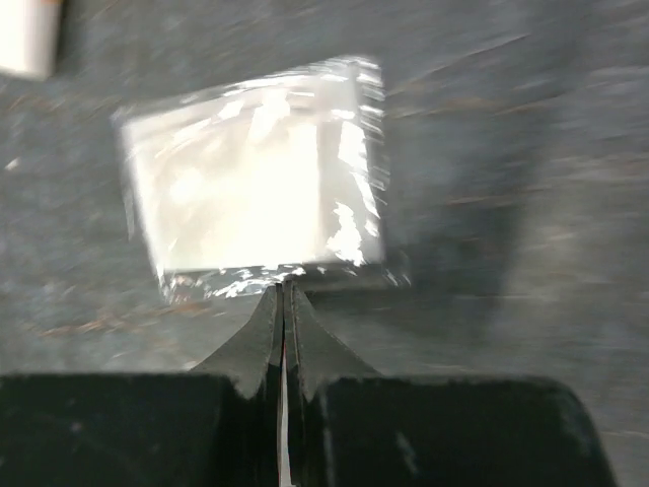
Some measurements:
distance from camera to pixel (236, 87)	14.4 cm
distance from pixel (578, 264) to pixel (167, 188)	13.6 cm
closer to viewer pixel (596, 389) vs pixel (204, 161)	pixel (596, 389)
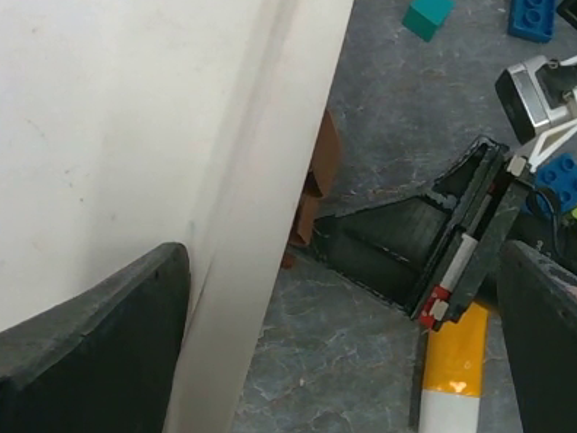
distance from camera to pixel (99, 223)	15.7 cm
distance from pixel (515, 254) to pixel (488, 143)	19.4 cm
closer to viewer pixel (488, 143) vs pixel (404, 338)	pixel (488, 143)
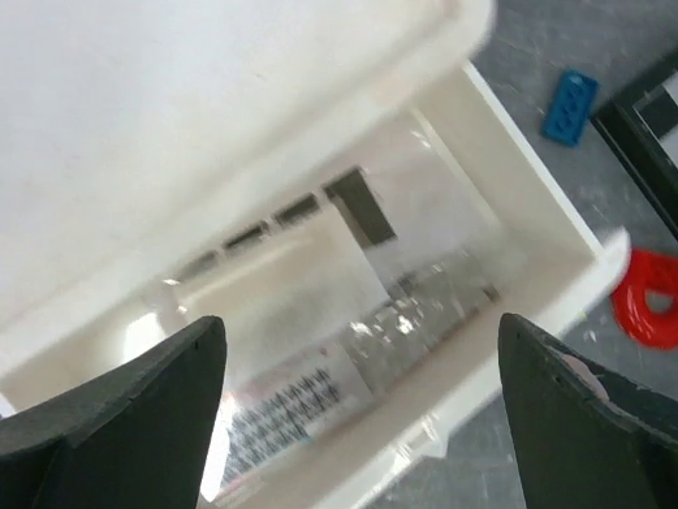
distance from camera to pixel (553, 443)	10.2 cm
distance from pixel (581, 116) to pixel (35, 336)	45.4 cm
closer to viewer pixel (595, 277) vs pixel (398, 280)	pixel (595, 277)
